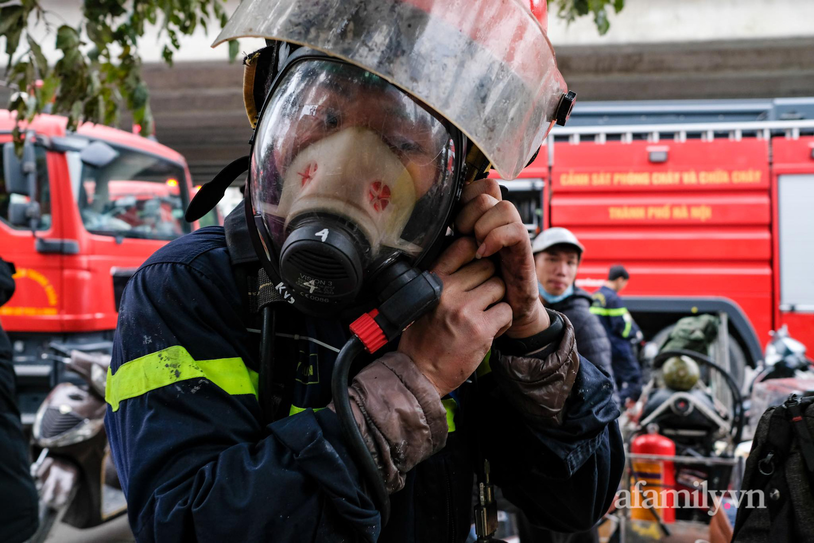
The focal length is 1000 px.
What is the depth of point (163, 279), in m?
1.049
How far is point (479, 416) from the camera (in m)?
1.244
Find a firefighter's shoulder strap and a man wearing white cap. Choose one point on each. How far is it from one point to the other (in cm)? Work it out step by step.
Firefighter's shoulder strap: at (259, 311), depth: about 106.9 cm
Man wearing white cap: at (567, 294), depth: about 323.1 cm
Difference in the image plane: about 68.1 cm
Depth difference = 323.1 - 106.9 = 216.2 cm
Total distance = sqrt(difference in the image plane^2 + depth difference^2) = sqrt(68.1^2 + 216.2^2) = 226.7 cm
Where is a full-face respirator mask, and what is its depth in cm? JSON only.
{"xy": [346, 180], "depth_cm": 99.8}
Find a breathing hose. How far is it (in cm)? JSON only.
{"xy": [372, 338], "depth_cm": 103.0}
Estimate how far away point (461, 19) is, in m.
1.003
